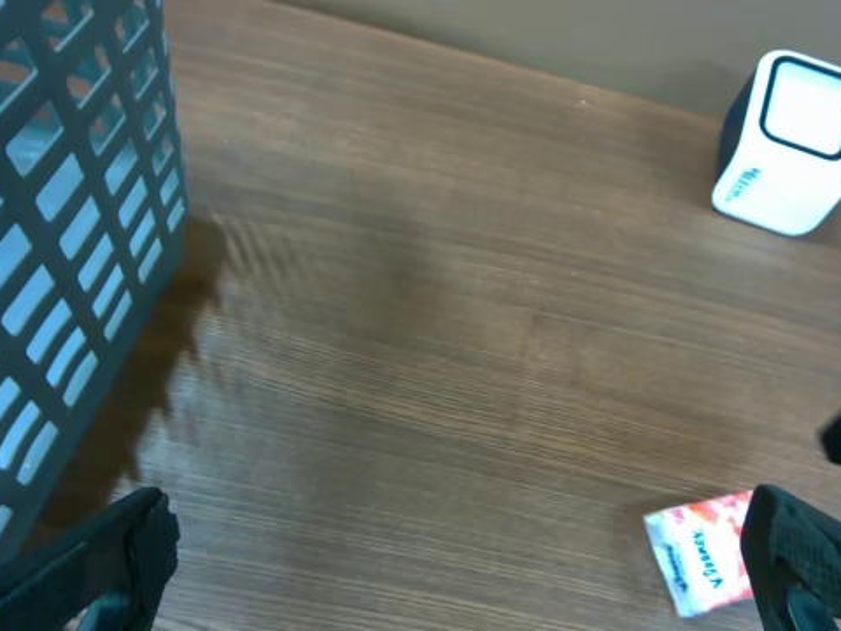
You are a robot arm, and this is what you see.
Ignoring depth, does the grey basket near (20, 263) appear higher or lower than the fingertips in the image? higher
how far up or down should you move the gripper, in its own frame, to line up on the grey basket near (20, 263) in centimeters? 0.4 up
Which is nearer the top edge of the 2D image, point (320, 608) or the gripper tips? the gripper tips
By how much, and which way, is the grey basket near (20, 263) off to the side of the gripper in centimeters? 15.0 left
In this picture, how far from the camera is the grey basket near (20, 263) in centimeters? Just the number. 19.3
